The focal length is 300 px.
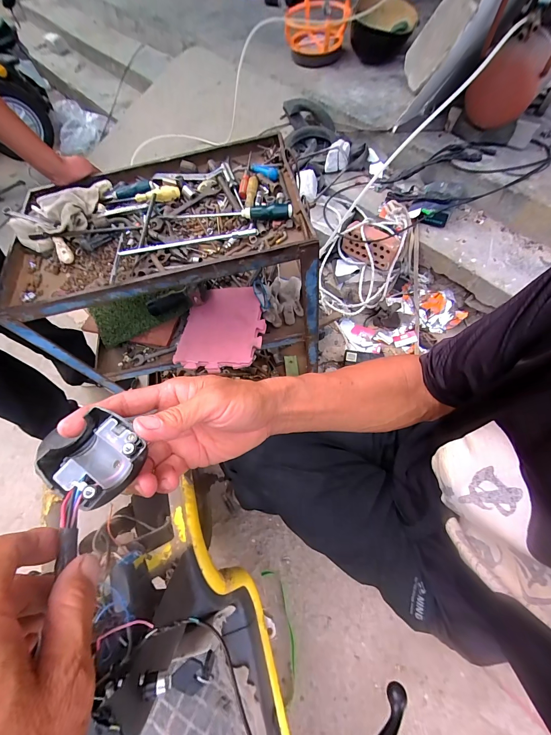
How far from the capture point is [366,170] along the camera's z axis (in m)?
1.333

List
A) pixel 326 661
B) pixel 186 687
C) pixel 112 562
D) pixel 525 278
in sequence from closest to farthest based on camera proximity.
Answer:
pixel 186 687, pixel 112 562, pixel 326 661, pixel 525 278

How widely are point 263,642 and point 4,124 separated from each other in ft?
3.937

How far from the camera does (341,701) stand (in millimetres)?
799

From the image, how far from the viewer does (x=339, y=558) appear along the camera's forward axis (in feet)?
1.508

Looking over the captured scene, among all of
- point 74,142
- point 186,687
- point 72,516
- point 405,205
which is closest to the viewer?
point 72,516

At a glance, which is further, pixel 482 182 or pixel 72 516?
pixel 482 182

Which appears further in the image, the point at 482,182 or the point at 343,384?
the point at 482,182

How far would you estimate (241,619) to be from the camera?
617 mm

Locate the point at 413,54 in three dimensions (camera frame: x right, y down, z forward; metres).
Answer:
(0.612, -1.382, 1.307)

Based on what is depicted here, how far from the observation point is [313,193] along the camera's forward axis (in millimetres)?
1236

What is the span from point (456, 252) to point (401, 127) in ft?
2.045

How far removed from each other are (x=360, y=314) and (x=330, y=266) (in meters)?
0.239

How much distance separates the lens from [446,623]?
0.397 meters

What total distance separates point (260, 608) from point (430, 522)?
0.508 meters

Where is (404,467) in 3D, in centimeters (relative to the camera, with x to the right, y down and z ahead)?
(20.8, 16.2, 47.8)

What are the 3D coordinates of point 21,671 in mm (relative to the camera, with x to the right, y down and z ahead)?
(-101, 121, 118)

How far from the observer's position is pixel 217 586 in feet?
1.713

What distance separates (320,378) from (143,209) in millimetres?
598

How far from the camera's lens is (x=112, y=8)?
159.2cm

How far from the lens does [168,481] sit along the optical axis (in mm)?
233

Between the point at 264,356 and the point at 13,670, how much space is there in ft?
3.332
